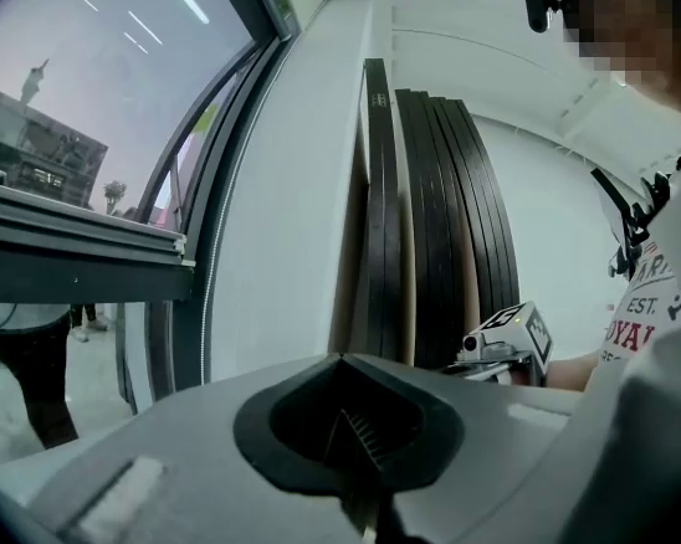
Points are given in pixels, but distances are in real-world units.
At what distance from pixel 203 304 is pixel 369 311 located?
1.101 feet

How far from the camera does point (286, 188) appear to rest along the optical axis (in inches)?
13.49

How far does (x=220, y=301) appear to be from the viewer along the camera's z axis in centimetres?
35.3

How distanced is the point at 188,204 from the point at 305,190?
243mm

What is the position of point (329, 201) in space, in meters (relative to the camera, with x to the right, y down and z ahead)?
(-0.019, -0.128, 0.325)

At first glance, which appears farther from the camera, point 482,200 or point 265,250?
point 482,200

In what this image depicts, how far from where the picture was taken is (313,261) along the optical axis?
32.7 cm

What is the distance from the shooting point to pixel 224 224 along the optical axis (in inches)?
13.87

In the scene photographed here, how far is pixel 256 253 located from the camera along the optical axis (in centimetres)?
34.6

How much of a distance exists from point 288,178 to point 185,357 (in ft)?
1.510

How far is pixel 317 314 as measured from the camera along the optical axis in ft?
1.052

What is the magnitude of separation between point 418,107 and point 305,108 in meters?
0.382

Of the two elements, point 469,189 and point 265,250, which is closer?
point 265,250

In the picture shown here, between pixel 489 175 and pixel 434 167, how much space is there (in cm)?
16.6

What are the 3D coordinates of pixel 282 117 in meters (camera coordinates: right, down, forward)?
(-0.136, -0.368, 0.355)

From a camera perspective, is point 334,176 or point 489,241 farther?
point 489,241

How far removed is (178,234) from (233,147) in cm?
22.8

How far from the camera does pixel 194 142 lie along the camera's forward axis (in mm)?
334

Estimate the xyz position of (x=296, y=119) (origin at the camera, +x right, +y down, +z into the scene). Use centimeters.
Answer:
(-10.0, -34.8, 34.8)

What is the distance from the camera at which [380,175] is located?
35.5 cm

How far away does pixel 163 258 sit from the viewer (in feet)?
0.822
